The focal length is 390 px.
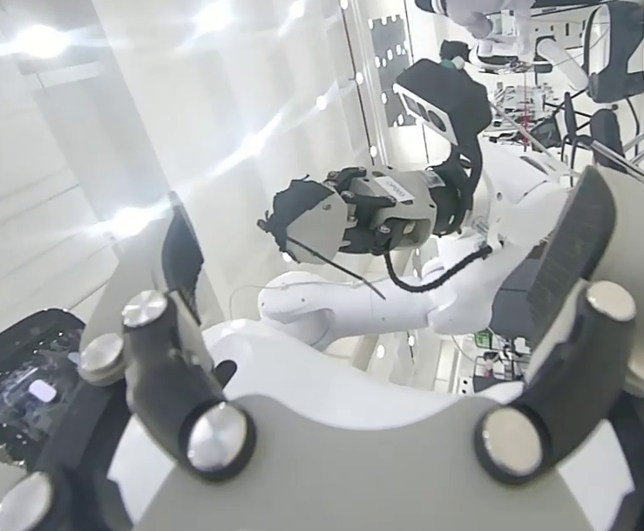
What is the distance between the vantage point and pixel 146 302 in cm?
9.0

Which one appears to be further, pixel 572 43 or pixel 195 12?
pixel 195 12

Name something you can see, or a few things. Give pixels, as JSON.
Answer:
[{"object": "zip tie", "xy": [333, 264]}]

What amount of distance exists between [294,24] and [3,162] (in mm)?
4271

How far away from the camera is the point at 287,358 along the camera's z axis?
510 mm

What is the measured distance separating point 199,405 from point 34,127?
501.4cm

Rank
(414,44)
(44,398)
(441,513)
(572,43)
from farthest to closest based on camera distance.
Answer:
(414,44), (572,43), (44,398), (441,513)

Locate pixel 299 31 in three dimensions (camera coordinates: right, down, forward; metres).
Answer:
(-0.403, -3.900, 5.836)

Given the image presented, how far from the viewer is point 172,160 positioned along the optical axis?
4.894m

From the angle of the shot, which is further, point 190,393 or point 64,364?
point 64,364

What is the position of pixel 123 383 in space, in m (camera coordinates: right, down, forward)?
(-0.037, 0.020, 0.087)

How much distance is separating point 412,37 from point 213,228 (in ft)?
15.615

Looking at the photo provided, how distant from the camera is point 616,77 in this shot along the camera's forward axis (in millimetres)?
2166

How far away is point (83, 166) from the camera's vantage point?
14.386 feet

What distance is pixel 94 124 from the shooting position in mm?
4356

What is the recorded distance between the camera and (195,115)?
494.8 cm

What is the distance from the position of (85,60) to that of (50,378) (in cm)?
470.7

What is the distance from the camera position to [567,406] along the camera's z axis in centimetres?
6.6
